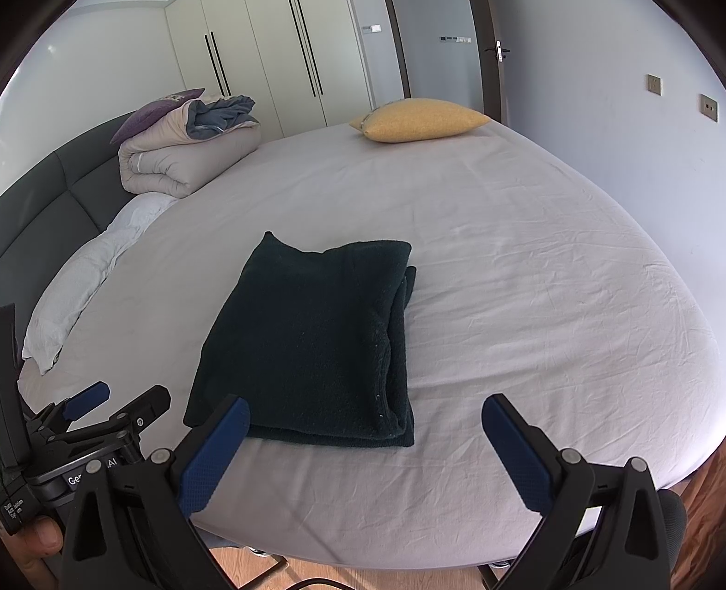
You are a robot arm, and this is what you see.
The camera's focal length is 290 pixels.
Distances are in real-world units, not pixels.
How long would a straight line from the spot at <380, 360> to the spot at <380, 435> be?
8.5 centimetres
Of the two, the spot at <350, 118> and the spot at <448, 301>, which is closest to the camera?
the spot at <448, 301>
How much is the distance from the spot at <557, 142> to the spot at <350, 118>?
165.0 centimetres
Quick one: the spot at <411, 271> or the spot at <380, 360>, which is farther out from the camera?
the spot at <411, 271>
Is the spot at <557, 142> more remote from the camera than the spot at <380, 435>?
yep
